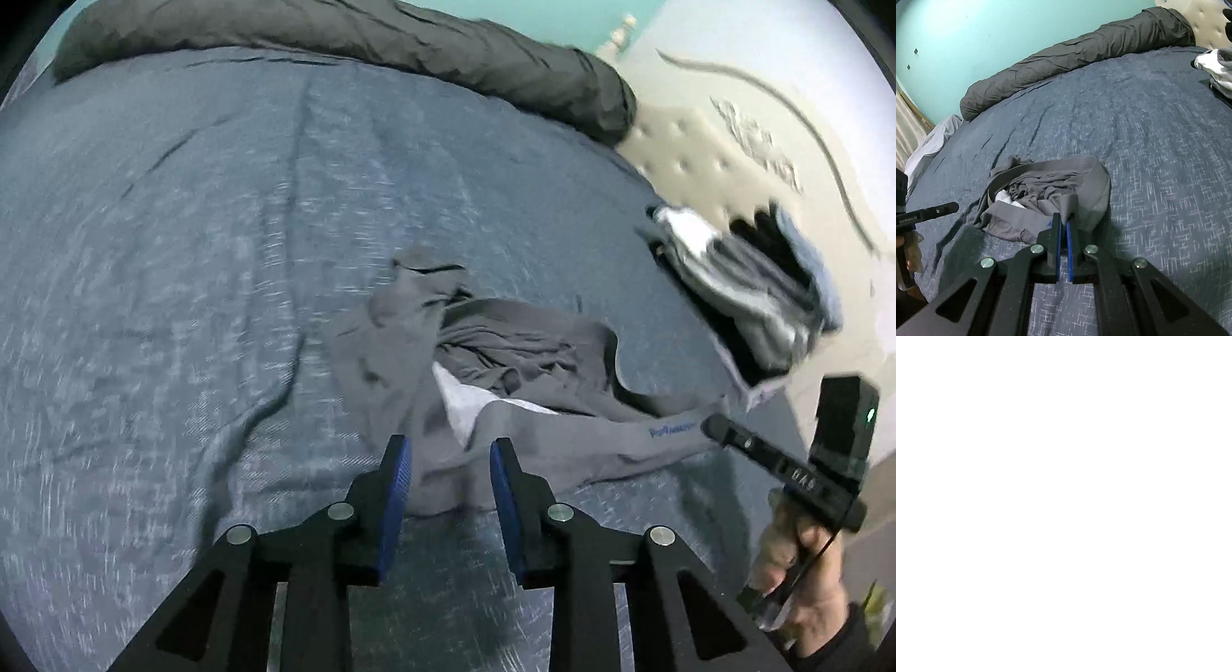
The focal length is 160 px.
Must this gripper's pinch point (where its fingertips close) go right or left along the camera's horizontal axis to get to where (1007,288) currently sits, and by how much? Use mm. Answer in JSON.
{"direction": "left", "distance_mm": 23}

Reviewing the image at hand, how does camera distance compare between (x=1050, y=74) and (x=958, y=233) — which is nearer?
(x=958, y=233)

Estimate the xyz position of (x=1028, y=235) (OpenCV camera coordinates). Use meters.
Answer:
(-0.050, 0.095, 0.205)

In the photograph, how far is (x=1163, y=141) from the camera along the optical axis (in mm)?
226

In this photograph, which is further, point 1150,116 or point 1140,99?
point 1140,99

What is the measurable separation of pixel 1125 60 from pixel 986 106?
964 millimetres

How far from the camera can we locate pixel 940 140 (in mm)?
1097

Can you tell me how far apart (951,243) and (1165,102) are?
59.9 centimetres

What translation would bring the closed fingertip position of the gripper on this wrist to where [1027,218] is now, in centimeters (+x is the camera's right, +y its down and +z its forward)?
(-5.3, 2.7, 9.1)

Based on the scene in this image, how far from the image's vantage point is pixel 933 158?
3.215 feet

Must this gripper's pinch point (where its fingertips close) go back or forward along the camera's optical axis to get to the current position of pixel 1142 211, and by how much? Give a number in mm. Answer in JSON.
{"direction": "forward", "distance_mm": 42}

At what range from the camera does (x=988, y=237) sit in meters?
0.24

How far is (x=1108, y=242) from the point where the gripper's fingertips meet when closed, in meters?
0.07

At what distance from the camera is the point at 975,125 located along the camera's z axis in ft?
2.97

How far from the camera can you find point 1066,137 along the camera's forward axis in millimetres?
353

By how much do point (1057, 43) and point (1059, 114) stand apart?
0.89m

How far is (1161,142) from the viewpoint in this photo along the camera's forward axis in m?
0.23

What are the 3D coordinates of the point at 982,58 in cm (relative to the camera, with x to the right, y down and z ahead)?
(-69.4, -96.3, 99.7)

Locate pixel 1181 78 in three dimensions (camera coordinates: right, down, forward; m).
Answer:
(0.355, -0.280, 0.329)

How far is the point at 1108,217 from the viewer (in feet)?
0.61

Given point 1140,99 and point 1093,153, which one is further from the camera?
point 1140,99

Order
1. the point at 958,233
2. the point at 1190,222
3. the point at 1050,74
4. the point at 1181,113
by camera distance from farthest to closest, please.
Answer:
the point at 1050,74 > the point at 958,233 > the point at 1181,113 > the point at 1190,222

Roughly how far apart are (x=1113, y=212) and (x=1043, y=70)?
92.4 cm

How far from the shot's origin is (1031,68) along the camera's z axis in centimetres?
85.2

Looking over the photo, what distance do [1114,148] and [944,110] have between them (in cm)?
198.5

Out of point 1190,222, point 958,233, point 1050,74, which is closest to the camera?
point 1190,222

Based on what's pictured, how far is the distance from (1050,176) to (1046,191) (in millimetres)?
34
